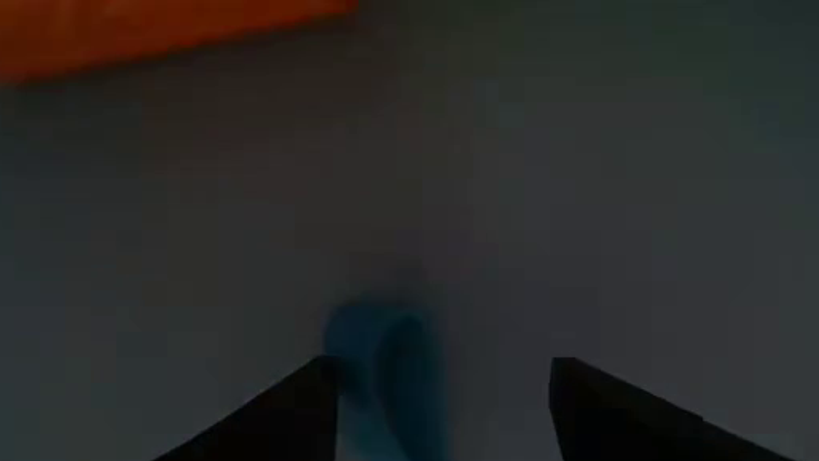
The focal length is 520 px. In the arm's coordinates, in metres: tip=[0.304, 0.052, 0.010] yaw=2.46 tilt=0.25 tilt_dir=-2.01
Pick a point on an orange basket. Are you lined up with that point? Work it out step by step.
Orange basket: at (5, 40)
Where the gripper would land: (448, 350)
Offset right in the picture ≈ -0.090 m
Offset up in the picture ≈ 0.068 m
Picture right, in the arm's axes = (cos(yaw), sin(yaw)) = (cos(2.46), sin(2.46)) = (-0.777, 0.630)
Picture up, in the arm's axes = (-sin(yaw), cos(yaw)) = (-0.630, -0.777)
Move = offset right · picture right + offset up · picture up = -0.090 · (-0.777, 0.630) + 0.068 · (-0.630, -0.777) = (0.027, -0.110) m
Goal = tip + move = (0.304, 0.052) + (0.027, -0.110) = (0.331, -0.058) m
Distance to move = √(0.027² + (-0.110)²) = 0.113 m
Lined up (within 0.02 m)? 0.113 ≥ 0.02, so no
